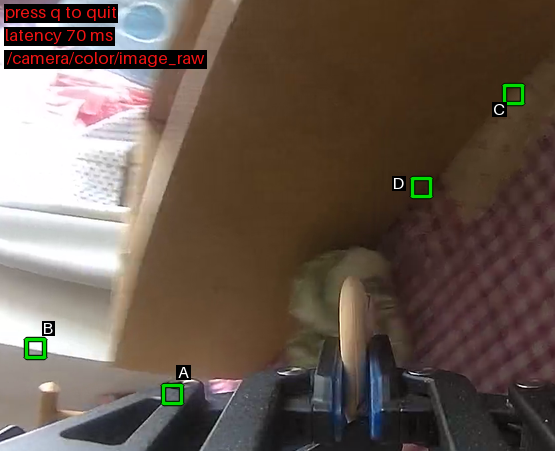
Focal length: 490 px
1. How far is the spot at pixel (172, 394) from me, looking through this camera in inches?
3.4 inches, roughly.
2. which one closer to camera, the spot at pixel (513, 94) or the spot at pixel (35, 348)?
That would be the spot at pixel (513, 94).
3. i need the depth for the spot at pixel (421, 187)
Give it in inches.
Somewhere near 8.5 inches.
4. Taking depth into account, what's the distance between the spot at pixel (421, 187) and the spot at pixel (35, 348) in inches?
About 48.6 inches.
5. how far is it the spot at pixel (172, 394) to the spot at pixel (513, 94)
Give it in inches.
6.4 inches
